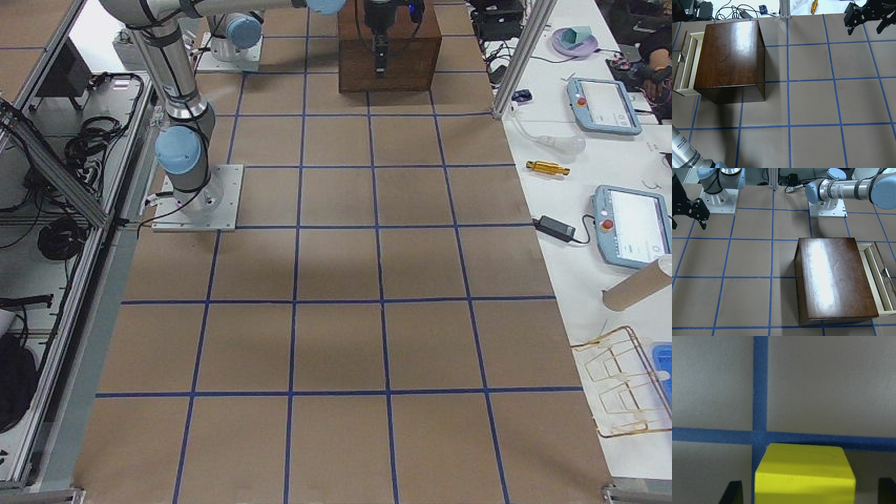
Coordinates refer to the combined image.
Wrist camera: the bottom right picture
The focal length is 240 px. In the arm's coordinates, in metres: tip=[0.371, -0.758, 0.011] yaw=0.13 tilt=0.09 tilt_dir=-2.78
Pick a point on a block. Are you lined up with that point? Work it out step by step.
Block: pixel (804, 482)
Going straight down, the gripper lands at: (809, 479)
Offset right in the image ~ -0.002 m
Offset up in the image ~ 0.023 m
Image right, in the arm's axes = (cos(yaw), sin(yaw)) = (cos(0.13), sin(0.13)) = (0.992, 0.130)
Image up, in the arm's axes = (-sin(yaw), cos(yaw)) = (-0.130, 0.992)
Move = offset right * image right + offset up * image up = -0.002 * (0.992, 0.130) + 0.023 * (-0.130, 0.992) = (-0.005, 0.023) m
New position = tip + move = (0.371, -0.758) + (-0.005, 0.023) = (0.366, -0.735) m
Length of the move = sqrt((-0.005)**2 + 0.023**2) = 0.024 m
Lined up (within 0.02 m)? 0.024 >= 0.02, so no
